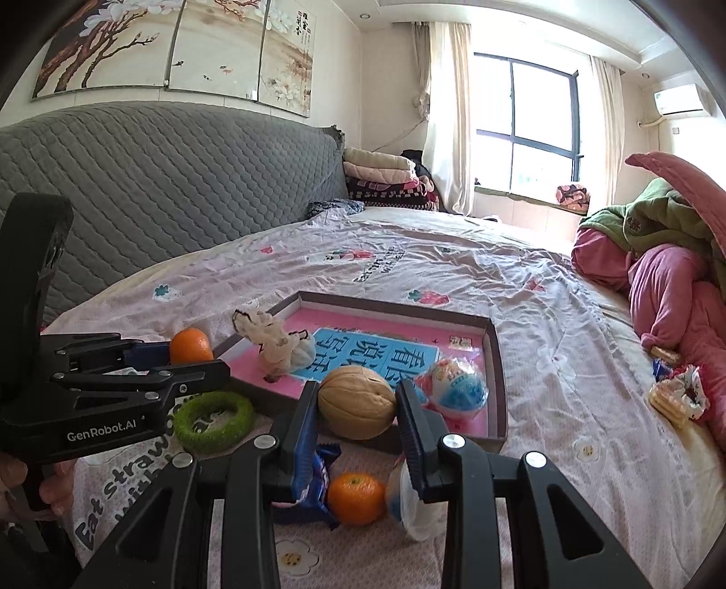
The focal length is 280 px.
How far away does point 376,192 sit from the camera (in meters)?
1.84

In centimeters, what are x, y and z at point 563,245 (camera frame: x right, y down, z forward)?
(102.4, -36.0, 110.0)

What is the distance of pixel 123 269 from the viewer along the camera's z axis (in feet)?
1.78

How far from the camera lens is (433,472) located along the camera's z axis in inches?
2.72

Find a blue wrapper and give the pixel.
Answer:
(317, 475)

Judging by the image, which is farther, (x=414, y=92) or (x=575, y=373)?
(x=414, y=92)

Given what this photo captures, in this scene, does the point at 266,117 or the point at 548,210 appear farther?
the point at 548,210

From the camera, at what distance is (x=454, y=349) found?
34.2 cm

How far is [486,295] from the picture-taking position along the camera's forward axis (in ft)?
1.67

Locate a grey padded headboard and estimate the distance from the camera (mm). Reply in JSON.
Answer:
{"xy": [159, 190], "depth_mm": 612}

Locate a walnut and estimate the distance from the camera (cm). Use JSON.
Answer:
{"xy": [356, 403], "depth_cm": 10.1}

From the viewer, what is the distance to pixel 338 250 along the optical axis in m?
0.72

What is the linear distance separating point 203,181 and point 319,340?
2.630 feet

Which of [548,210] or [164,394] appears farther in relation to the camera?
[548,210]

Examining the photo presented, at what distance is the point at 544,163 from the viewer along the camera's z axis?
246.2 centimetres

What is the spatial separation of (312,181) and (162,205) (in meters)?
0.94

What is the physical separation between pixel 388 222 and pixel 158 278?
98.7 centimetres

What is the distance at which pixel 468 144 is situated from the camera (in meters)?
2.09

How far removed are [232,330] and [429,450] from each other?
374 mm

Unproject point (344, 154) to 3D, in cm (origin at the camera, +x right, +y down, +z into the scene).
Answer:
(-11.7, -117.8, 176.6)
